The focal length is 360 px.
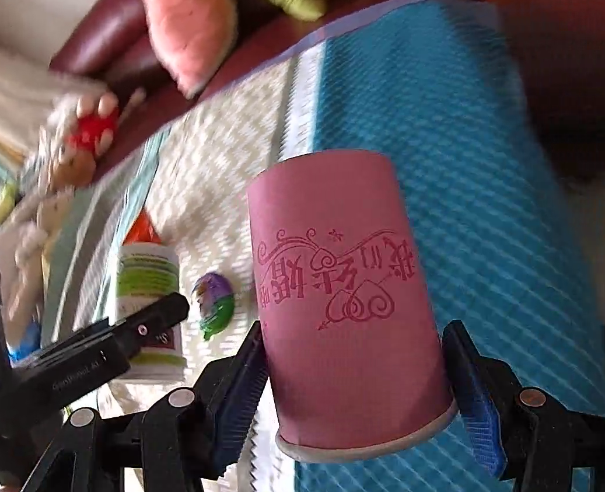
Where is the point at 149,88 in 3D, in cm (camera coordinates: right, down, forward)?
(-56.8, -55.0, 111.6)

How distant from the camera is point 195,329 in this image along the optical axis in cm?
35.5

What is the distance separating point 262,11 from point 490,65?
736mm

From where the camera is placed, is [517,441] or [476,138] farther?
[476,138]

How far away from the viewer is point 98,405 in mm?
409

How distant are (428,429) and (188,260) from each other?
0.372 metres

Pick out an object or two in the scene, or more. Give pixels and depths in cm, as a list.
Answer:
- pink paper cup (346,307): 9.2 cm

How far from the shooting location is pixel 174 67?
2.811 ft

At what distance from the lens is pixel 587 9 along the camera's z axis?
1.021 ft

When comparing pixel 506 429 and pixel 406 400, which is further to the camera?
pixel 406 400

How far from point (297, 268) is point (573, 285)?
19.0 centimetres

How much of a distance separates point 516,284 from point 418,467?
0.133m

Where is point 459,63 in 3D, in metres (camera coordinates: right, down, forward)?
(0.152, -0.186, 0.303)

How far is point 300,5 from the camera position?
2.104 ft

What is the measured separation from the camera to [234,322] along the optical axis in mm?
329

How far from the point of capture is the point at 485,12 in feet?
1.300

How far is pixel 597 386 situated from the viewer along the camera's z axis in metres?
0.144

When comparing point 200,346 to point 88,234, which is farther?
point 88,234
